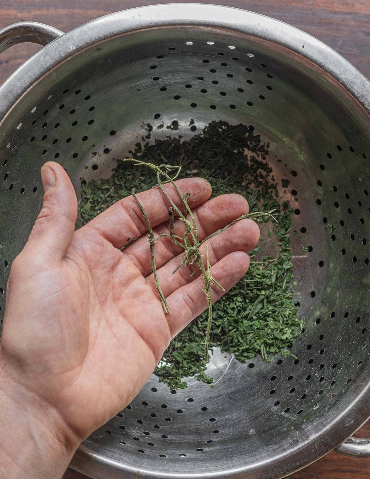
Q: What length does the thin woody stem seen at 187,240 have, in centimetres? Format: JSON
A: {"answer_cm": 11.5}
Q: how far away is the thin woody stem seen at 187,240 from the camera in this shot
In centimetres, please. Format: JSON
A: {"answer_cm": 34.7}
